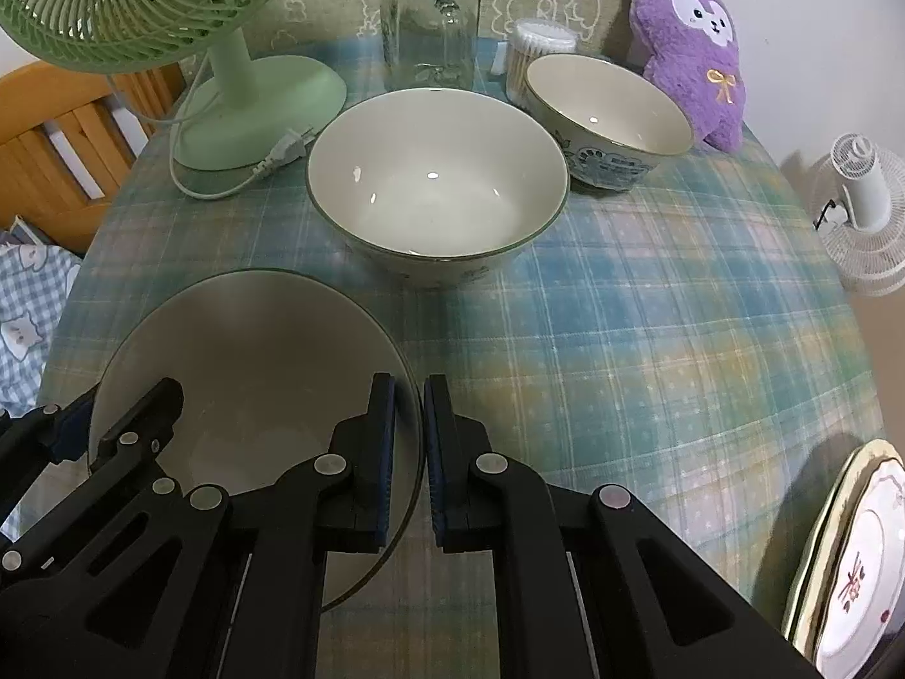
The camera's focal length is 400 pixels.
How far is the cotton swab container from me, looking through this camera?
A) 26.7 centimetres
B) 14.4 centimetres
A
